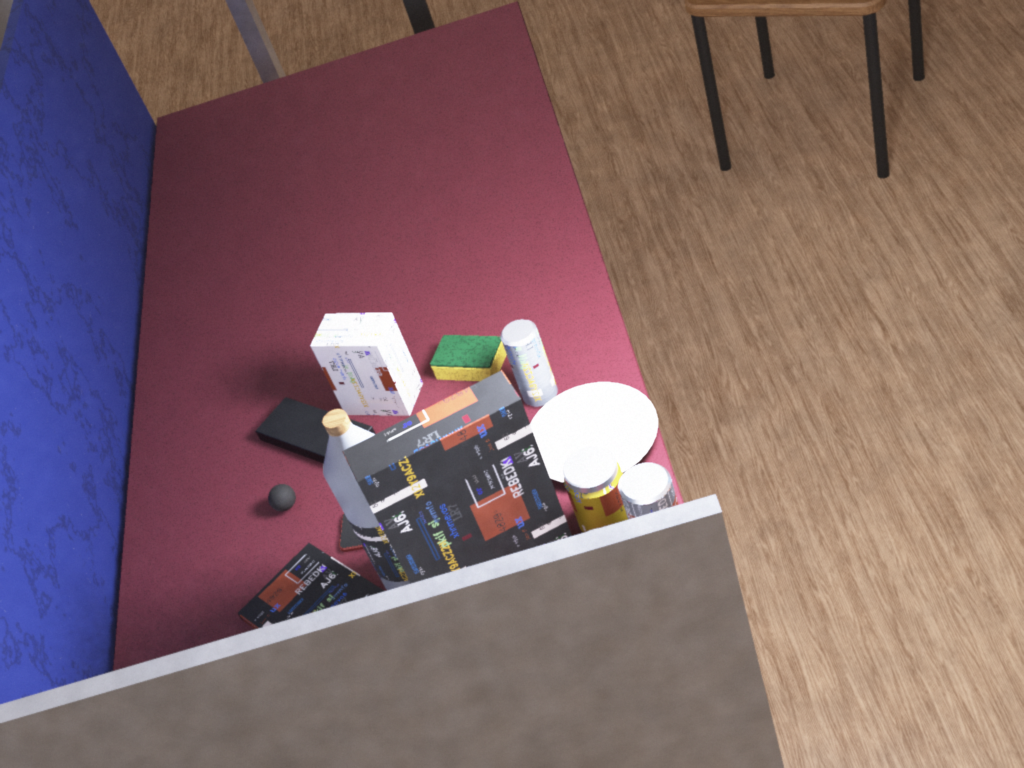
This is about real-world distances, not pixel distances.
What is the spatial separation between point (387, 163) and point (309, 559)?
0.935 metres

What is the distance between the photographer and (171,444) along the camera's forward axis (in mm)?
2135

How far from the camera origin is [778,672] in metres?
2.289

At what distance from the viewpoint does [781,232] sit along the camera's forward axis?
10.062 feet

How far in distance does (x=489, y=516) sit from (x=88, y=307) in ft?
2.951

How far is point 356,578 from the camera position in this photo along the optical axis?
1821 millimetres

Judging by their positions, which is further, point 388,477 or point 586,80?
point 586,80

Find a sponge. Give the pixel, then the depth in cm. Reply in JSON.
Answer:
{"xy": [468, 357], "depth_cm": 204.0}

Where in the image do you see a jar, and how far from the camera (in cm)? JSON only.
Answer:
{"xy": [594, 487], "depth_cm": 169.8}

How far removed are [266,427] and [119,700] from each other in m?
0.930

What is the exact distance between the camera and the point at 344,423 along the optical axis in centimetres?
160.4

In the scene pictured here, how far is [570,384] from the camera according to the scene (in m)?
1.994

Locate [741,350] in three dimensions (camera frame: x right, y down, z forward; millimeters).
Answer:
(483, -70, 2841)

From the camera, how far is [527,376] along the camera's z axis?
193.0cm

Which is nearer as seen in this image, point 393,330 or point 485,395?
point 485,395

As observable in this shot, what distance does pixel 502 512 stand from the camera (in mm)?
1662

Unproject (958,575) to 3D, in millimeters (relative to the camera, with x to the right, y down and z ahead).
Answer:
(770, 330, 2329)

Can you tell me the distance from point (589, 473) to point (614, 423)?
0.214 meters

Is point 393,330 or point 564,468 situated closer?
point 564,468
